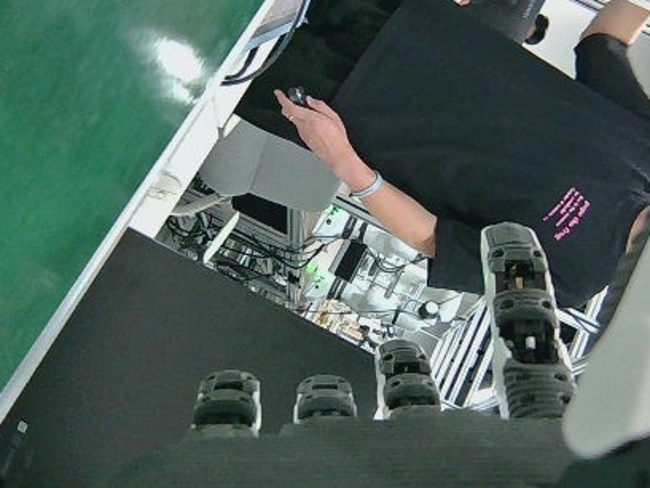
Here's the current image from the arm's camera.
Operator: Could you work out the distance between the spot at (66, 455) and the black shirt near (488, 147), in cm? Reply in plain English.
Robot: Straight-line distance, the spot at (66, 455) to the black shirt near (488, 147): 80.1 centimeters.
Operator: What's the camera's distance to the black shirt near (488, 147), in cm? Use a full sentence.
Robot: Along the camera's viewing axis, the black shirt near (488, 147) is 114.9 centimeters out.
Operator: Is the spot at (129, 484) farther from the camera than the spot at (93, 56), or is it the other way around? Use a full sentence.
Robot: Given the spot at (129, 484) and the spot at (93, 56), the farther one from the lens is the spot at (93, 56).
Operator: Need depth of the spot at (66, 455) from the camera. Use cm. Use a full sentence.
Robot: The distance from the camera to the spot at (66, 455) comes out to 56.3 centimeters.
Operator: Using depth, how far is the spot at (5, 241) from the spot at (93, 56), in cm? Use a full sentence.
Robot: Going straight from the spot at (5, 241) to the spot at (93, 56) covers 5.5 centimeters.
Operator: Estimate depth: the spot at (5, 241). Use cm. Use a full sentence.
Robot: Judging by eye, the spot at (5, 241) is 20.5 centimeters from the camera.
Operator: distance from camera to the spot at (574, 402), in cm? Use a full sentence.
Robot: From the lens, the spot at (574, 402) is about 7.6 centimeters away.
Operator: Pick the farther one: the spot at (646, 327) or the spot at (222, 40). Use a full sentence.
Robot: Between the spot at (646, 327) and the spot at (222, 40), the one lying at greater depth is the spot at (222, 40).
